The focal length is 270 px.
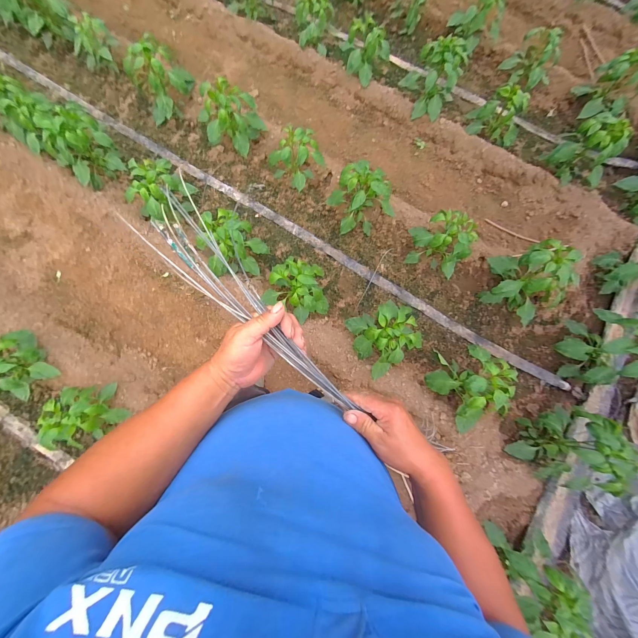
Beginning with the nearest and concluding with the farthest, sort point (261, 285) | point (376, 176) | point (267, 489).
point (267, 489) → point (376, 176) → point (261, 285)

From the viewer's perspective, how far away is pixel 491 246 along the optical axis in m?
1.504

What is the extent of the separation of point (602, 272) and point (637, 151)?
2.756 feet

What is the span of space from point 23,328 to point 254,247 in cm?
113.2

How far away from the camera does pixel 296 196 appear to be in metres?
1.591

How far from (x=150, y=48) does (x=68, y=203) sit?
91.9 centimetres

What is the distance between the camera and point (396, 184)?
1.617 meters

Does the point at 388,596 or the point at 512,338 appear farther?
the point at 512,338

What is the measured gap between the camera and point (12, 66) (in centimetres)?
160.3

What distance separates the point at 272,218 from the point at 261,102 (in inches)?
31.71

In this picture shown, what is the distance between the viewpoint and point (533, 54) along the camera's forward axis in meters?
1.529

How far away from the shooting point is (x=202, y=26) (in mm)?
1785

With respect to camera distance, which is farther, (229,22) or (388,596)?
(229,22)

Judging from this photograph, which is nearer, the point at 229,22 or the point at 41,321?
the point at 41,321

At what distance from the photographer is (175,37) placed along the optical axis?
5.881 feet

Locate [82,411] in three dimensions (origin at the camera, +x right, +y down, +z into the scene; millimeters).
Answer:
(-950, 371, 1087)

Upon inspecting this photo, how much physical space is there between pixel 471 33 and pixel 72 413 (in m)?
2.844

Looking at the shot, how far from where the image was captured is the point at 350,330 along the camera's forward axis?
1340mm

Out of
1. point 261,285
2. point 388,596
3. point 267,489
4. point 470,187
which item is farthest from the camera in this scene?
point 470,187

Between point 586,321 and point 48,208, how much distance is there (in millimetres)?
2971

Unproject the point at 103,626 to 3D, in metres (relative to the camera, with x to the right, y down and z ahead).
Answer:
(-0.119, 0.170, 0.150)

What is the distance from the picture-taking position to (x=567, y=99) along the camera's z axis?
159.3cm

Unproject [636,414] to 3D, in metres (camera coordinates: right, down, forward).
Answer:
(1.561, 0.470, 1.332)
